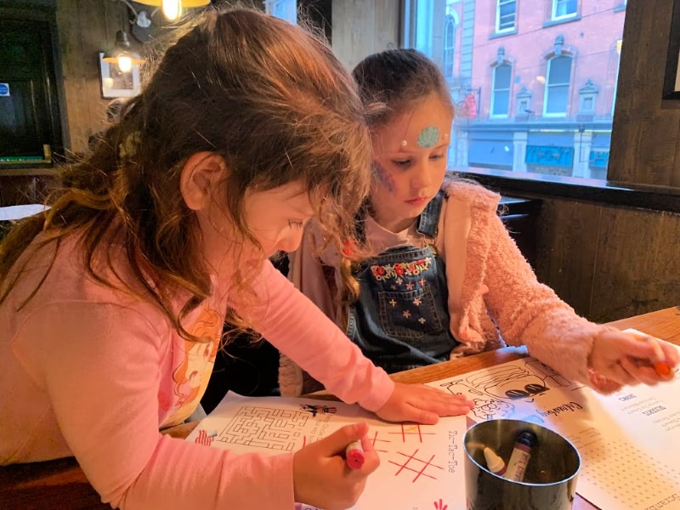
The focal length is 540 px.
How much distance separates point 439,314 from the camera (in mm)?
1094

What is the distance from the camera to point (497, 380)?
32.0 inches

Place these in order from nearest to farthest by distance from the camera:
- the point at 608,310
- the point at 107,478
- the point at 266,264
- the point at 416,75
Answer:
the point at 107,478, the point at 266,264, the point at 416,75, the point at 608,310

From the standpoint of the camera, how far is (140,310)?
1.72ft

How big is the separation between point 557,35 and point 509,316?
165cm

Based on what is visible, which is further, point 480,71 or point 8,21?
point 8,21

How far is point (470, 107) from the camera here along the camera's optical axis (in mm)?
1271

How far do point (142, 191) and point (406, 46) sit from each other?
9.12ft

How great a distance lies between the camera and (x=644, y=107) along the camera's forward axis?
148 centimetres

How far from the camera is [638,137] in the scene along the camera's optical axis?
1.50 meters

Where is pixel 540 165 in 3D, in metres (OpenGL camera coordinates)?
(0.83, 0.37, -2.26)

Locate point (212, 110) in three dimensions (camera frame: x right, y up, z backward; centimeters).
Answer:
(-12, 14, -52)

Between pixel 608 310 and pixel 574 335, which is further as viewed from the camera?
pixel 608 310

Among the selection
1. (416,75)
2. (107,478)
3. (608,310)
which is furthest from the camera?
(608,310)

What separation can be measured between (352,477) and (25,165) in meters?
4.83

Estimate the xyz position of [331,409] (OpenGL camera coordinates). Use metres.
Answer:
(-0.01, -0.21, -0.75)

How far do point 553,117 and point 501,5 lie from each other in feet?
1.96

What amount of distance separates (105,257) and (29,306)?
8 centimetres

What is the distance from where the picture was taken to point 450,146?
1040mm

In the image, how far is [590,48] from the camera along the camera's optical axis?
6.54 ft

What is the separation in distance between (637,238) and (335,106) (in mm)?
1154

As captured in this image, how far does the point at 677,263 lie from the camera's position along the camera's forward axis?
1.33 meters

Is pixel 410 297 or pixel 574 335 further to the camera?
pixel 410 297
